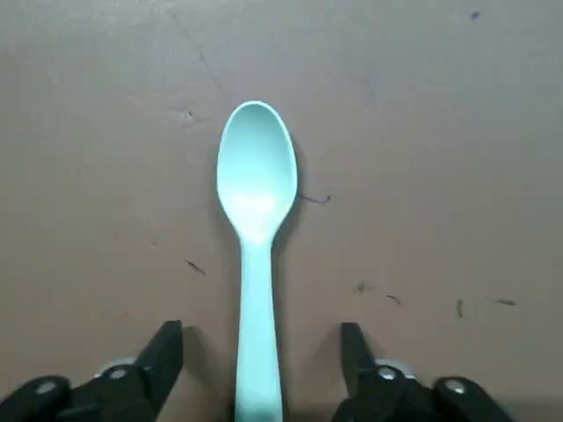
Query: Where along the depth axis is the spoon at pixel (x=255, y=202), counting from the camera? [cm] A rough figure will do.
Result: 14 cm
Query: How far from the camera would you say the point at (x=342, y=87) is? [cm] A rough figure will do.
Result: 14 cm
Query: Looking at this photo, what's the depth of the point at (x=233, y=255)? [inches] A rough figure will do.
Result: 6 in
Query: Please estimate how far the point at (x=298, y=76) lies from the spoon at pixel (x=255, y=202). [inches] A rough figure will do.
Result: 2 in
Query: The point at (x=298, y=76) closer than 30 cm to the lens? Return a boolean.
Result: true
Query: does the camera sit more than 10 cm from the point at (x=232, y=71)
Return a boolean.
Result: true
